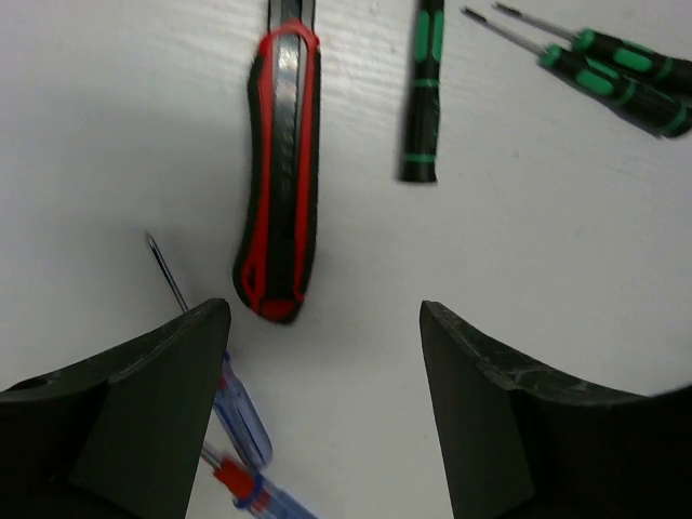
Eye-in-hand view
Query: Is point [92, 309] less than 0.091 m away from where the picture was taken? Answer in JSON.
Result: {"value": false}
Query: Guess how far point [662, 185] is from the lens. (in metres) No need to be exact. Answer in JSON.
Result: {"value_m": 0.26}
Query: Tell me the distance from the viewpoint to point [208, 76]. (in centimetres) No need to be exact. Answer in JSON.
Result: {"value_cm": 19}
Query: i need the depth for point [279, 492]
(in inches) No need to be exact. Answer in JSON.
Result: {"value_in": 11}
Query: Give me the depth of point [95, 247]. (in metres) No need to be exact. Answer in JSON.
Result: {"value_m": 0.21}
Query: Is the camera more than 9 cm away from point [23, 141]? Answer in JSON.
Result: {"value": true}
